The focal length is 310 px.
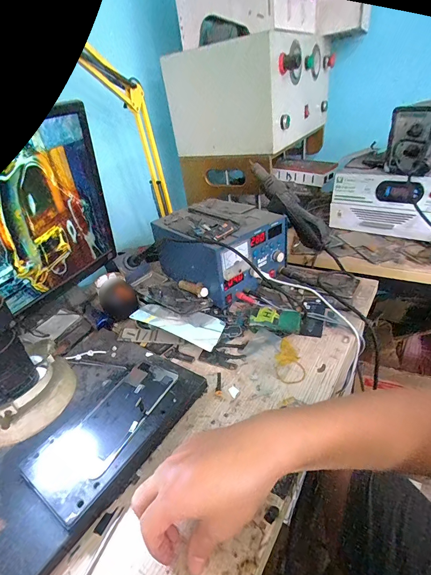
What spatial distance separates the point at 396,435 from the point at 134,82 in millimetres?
764

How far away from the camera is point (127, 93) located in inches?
25.43

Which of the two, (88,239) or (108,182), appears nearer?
(88,239)

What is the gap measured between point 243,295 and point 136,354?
0.219 m

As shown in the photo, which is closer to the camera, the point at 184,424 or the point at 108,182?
the point at 184,424

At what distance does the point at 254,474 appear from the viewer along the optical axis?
0.252 meters

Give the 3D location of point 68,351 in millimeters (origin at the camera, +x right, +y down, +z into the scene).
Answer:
(-257, 112, 541)

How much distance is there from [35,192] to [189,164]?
0.441 meters

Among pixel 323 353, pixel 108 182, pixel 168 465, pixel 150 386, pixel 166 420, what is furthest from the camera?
pixel 108 182

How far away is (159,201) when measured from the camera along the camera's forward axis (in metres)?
0.787

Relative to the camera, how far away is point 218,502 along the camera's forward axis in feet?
0.800

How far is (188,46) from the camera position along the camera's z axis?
70.4cm

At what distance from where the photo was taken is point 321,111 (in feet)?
3.089

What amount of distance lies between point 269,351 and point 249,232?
0.214 metres

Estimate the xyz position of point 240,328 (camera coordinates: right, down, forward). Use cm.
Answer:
(4.3, 7.0, 52.9)

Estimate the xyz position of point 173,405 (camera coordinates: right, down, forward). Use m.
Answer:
(-0.053, 0.149, 0.391)

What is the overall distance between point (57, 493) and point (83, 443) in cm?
5.3

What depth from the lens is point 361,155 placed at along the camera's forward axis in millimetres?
797

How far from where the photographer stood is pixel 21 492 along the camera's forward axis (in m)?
0.337

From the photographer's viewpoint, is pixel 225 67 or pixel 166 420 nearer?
pixel 166 420

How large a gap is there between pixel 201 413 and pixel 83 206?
0.436 metres

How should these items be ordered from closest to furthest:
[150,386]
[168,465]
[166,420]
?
[168,465] → [166,420] → [150,386]

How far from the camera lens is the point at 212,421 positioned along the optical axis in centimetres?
40.5
